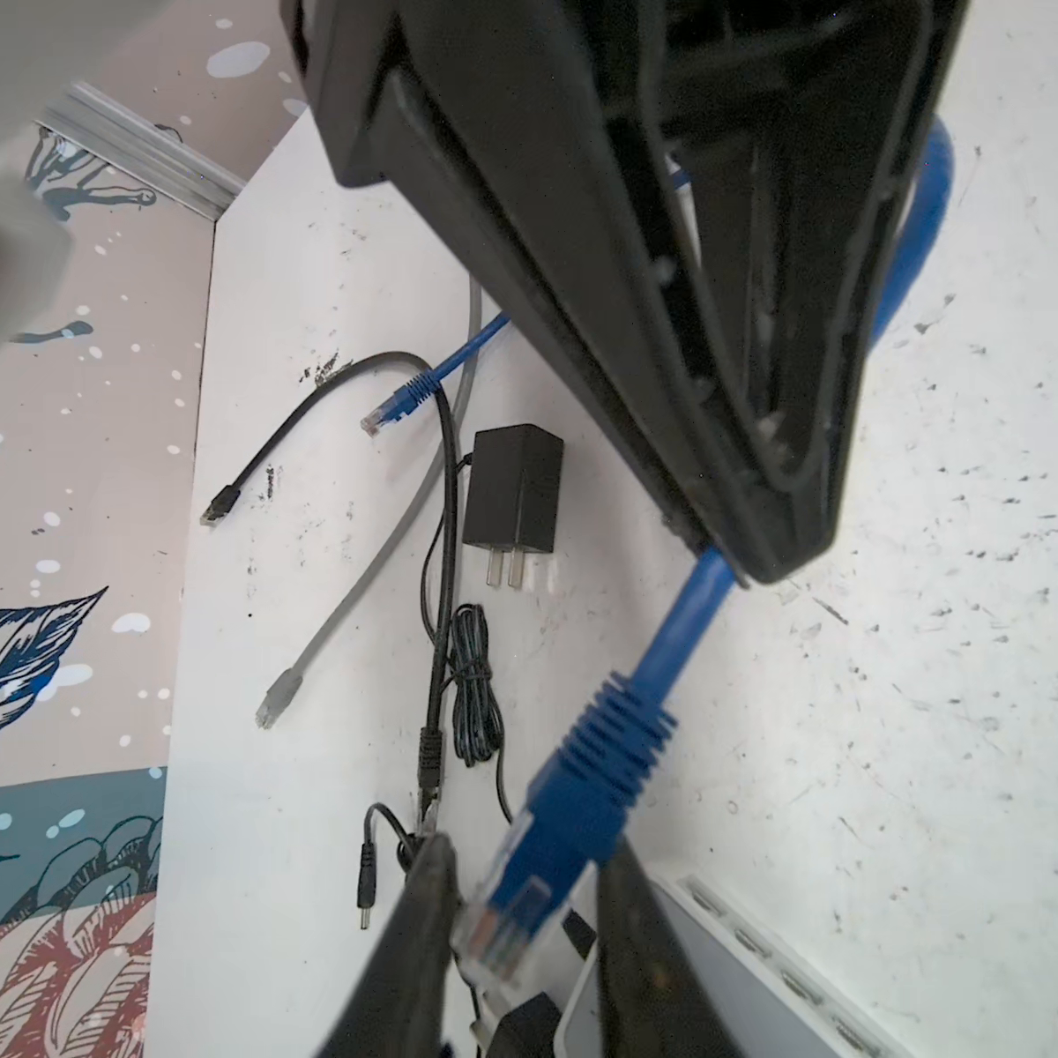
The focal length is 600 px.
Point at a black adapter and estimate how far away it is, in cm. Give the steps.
Position in the image: (510, 490)
Edge pixels: (506, 555), (520, 424)
Apparent span = sqrt((520 - 506)^2 + (555 - 424)^2) = 132 px
Real span: about 5.2 cm
Distance from the camera = focal length * real span / apparent span = 600 * 5.2 / 132 = 23.6 cm
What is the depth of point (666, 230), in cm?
6.1
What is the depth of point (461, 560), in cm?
29.8
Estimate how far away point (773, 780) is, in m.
0.19
